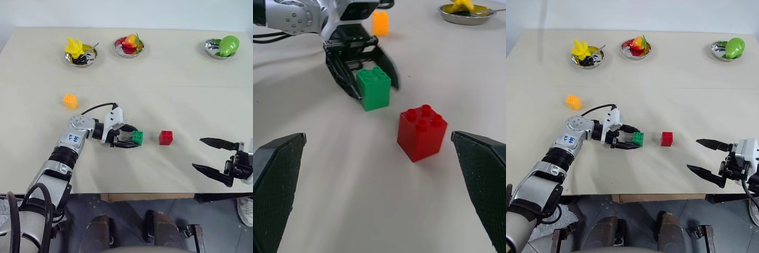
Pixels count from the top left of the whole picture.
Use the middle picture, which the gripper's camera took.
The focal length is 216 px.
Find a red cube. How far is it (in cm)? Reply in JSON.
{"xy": [420, 132], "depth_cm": 18.4}
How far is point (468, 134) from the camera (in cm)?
9.3
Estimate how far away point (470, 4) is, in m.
0.544
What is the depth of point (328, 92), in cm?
29.0
